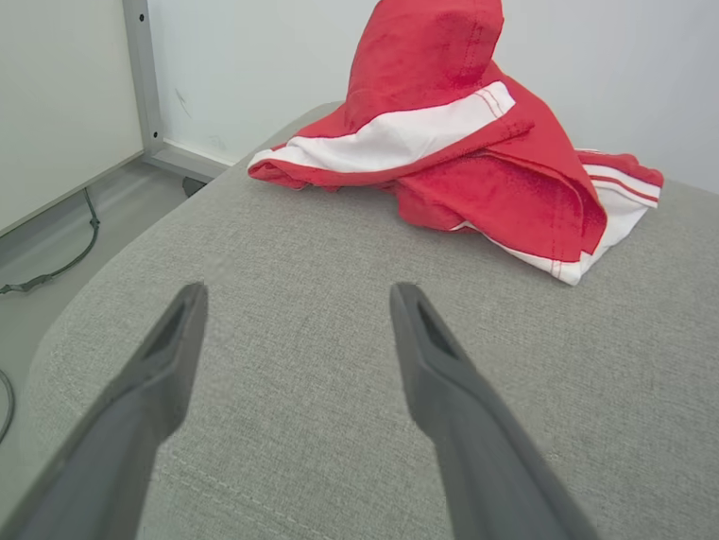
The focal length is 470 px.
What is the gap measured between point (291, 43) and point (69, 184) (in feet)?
1.447

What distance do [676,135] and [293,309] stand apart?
594mm

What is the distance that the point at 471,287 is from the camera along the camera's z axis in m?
0.307

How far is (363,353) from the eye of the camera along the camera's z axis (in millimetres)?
266

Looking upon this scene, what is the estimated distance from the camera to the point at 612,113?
0.637 meters

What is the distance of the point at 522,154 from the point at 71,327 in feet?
0.990

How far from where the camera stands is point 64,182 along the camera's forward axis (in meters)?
0.709

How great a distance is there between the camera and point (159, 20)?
2.506ft

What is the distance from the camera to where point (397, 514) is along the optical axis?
219 millimetres

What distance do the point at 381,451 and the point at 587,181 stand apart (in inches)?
8.38

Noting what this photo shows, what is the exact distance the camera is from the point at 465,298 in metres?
0.300

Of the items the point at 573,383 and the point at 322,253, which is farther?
the point at 322,253

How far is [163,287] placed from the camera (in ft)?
0.927

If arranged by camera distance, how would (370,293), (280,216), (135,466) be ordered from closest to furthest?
(135,466)
(370,293)
(280,216)

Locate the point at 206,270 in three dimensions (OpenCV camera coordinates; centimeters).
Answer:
(-10.0, 0.1, 29.4)

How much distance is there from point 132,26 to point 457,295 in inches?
29.33

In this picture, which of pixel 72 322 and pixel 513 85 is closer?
pixel 72 322

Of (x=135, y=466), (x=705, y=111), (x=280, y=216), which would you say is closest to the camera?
(x=135, y=466)

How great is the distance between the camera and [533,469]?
6.8 cm

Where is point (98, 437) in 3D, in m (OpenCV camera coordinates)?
(-0.038, 0.025, 0.064)

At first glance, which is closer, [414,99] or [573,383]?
[573,383]

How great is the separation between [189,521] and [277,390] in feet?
0.241

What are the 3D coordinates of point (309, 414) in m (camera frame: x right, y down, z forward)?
(-0.026, 0.075, 0.242)
